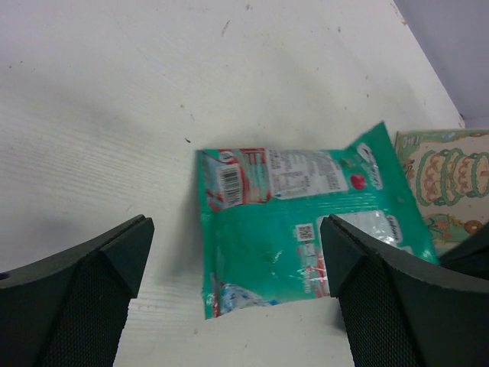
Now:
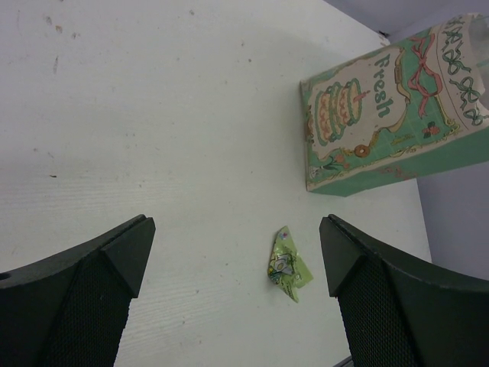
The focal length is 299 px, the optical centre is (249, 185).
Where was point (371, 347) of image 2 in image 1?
on the gripper
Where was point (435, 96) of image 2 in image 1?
out of view
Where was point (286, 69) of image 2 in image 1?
[394, 116]
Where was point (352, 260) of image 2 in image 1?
on the gripper
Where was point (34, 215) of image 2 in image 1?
[158, 176]
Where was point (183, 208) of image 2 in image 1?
hidden
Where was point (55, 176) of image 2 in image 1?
[189, 141]
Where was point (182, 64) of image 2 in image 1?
[321, 75]
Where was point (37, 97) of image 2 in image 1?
[199, 52]
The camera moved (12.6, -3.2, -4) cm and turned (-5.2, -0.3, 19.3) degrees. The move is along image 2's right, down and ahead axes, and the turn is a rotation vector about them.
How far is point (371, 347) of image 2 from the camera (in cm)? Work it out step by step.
Same point in image 1: it moves with the camera, so can't triangulate
Estimated depth ≈ 9.2 cm
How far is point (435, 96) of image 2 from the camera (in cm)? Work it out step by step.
Same point in image 1: out of view, so can't triangulate
Estimated depth ≈ 34.0 cm
